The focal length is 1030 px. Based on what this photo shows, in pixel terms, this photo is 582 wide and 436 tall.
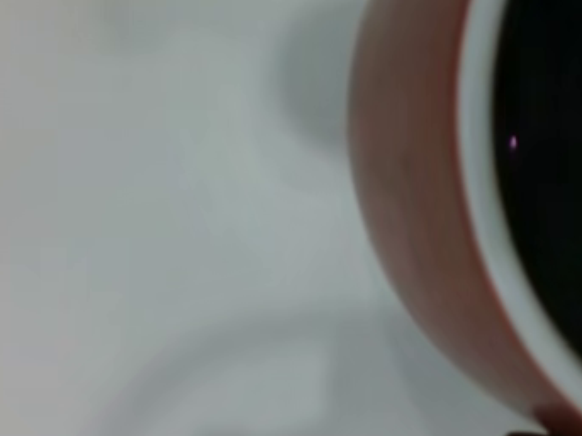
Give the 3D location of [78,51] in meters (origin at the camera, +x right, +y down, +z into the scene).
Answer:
(-0.039, -0.031, 0.194)

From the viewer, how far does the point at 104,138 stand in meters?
0.195

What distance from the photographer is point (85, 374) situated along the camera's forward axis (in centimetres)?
19.9

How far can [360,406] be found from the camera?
0.658 feet

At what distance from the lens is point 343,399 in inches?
7.89

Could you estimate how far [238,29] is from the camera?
7.65 inches

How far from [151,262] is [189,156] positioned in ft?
0.069

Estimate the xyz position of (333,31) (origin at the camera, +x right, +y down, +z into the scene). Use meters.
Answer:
(0.008, -0.035, 0.194)

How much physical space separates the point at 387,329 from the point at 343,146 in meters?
0.037

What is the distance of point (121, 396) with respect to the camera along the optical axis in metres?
0.199

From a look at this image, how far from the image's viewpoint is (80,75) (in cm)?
19.4

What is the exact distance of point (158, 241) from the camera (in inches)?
7.75

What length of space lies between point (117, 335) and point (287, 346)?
1.26 inches

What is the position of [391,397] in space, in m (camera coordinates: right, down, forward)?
(0.019, 0.035, 0.201)

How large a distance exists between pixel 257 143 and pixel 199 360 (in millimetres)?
43

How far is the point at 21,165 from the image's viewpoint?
0.195 metres

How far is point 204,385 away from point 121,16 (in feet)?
0.233
